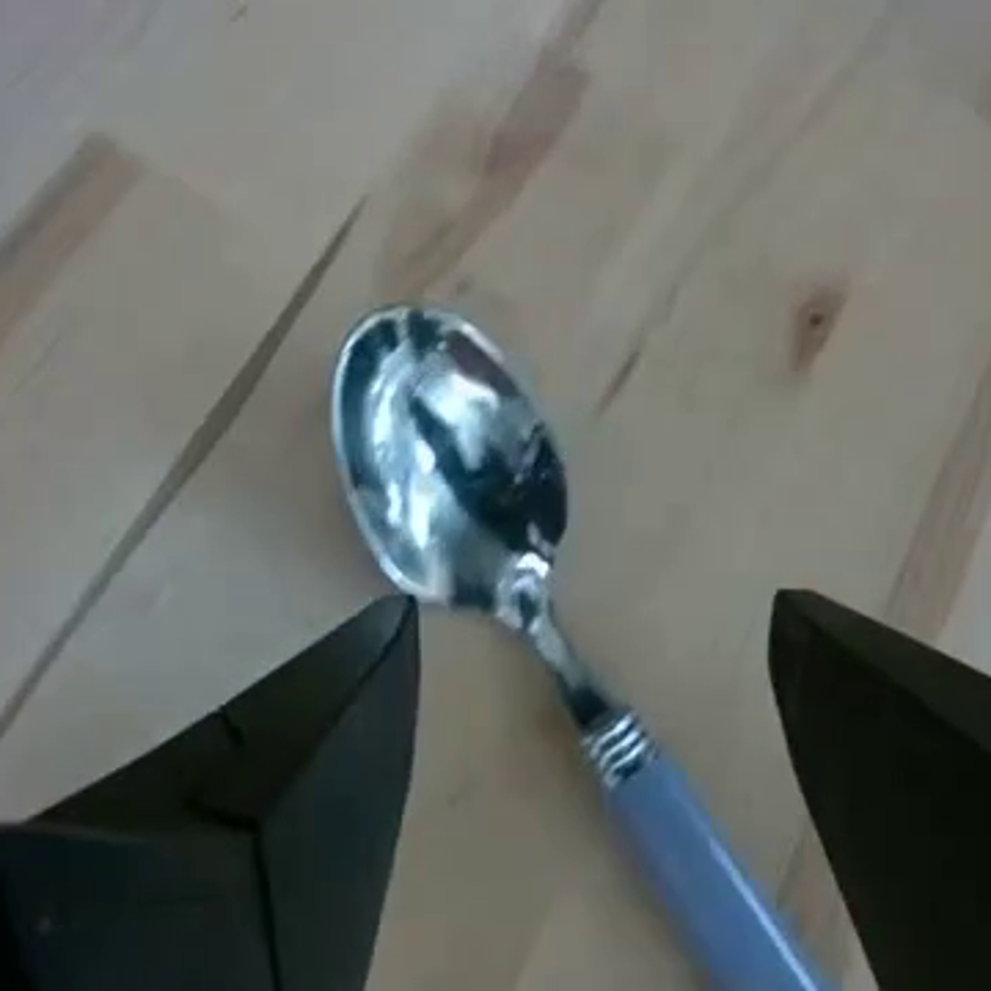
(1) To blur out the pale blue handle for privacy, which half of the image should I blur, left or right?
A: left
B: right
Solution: B
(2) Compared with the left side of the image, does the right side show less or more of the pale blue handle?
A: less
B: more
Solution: B
